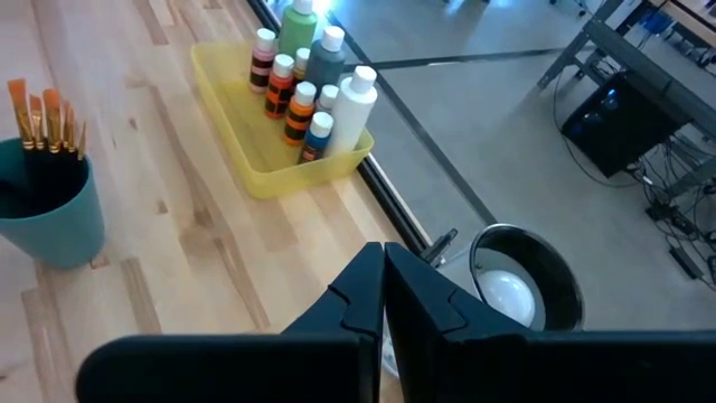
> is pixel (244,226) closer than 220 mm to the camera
no
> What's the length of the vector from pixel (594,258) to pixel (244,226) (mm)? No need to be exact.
about 2016 mm
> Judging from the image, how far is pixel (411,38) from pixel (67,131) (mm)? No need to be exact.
about 2636 mm
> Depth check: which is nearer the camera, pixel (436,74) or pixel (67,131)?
pixel (67,131)
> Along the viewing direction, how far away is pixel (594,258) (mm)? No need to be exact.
about 1894 mm
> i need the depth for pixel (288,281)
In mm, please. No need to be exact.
about 436 mm
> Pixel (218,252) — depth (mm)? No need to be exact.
about 429 mm
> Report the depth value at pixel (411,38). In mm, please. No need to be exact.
about 2621 mm
